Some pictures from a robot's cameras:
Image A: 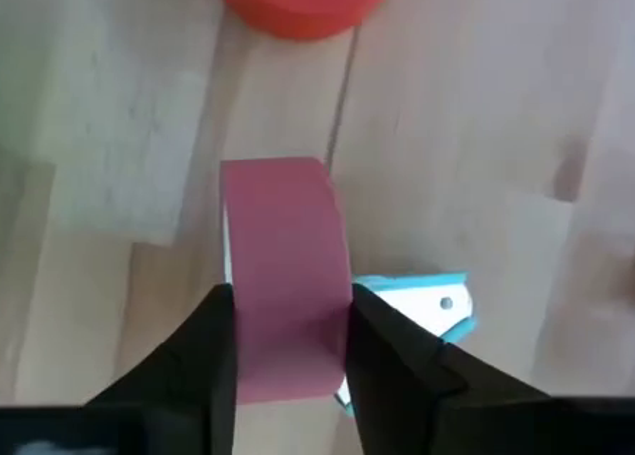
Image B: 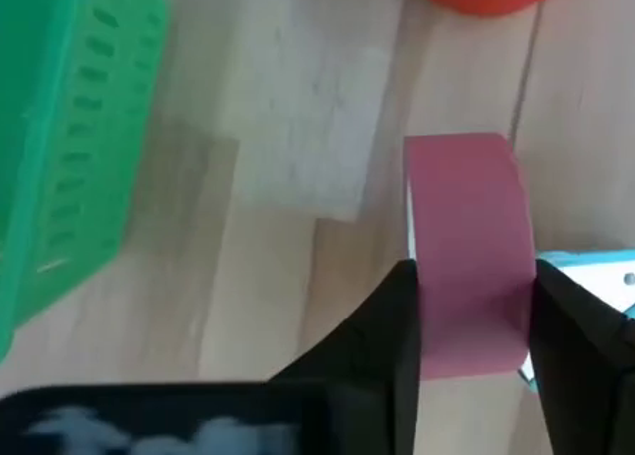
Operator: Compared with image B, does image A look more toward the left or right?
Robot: right
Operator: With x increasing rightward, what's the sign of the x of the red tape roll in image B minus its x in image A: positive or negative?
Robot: positive
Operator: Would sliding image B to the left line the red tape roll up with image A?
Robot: yes
